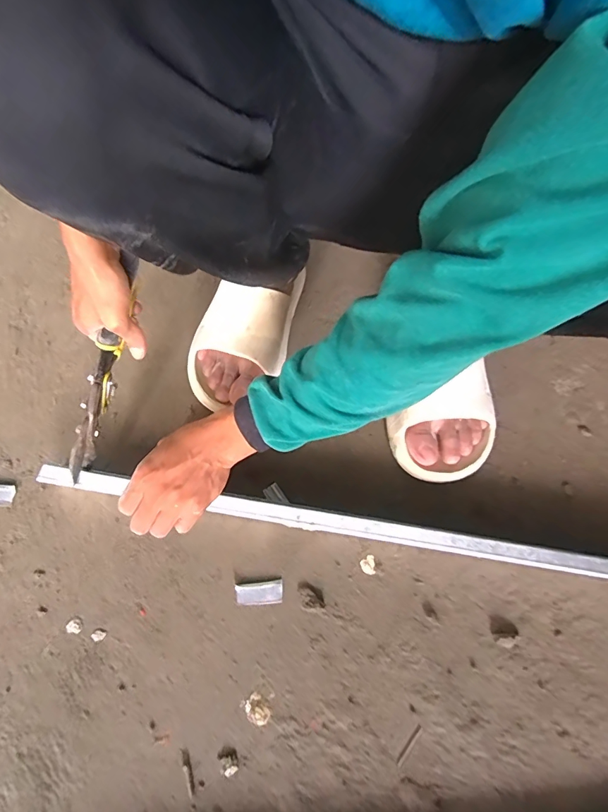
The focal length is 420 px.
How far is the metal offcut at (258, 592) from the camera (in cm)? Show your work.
Edge pixels: (235, 596), (283, 591)
True size ≈ 4.9 cm
Apparent size = √((283 − 235)² + (596 − 591)²) = 48 px
Distance = focal length × true size / apparent size = 420 × 4.9 / 48 = 42.9 cm
